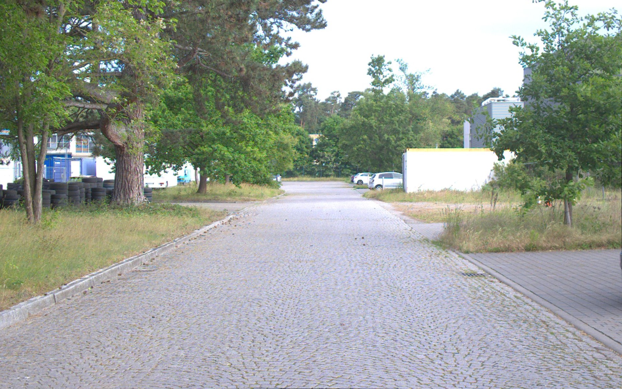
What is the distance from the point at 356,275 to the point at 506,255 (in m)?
5.55

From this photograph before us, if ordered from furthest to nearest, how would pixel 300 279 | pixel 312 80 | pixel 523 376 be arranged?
pixel 312 80 > pixel 300 279 > pixel 523 376

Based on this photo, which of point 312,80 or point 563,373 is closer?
point 563,373

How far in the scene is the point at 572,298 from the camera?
14.7 meters

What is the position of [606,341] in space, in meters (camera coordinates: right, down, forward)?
(2.93, 1.48, 10.95)

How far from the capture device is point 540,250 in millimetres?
22330

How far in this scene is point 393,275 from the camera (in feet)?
56.3

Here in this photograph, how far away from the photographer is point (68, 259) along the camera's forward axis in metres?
16.7

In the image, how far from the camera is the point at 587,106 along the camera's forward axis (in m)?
23.4

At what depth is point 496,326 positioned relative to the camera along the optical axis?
11607 mm

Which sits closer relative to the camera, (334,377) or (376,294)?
(334,377)

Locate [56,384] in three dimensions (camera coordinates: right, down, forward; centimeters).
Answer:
(-190, 145, 836)

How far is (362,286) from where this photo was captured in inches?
605

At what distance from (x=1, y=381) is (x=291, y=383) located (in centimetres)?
226

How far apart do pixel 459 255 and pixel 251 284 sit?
7671 mm

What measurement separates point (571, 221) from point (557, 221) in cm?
241

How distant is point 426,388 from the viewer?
8008 millimetres

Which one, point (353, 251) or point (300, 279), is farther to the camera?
point (353, 251)

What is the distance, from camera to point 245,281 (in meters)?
16.2

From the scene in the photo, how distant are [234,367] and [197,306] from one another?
4.35 metres

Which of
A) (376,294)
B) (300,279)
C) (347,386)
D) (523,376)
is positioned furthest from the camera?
(300,279)

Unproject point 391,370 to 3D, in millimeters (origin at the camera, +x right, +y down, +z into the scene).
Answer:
(647, 1403, 8737)

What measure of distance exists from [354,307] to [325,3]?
1126 inches
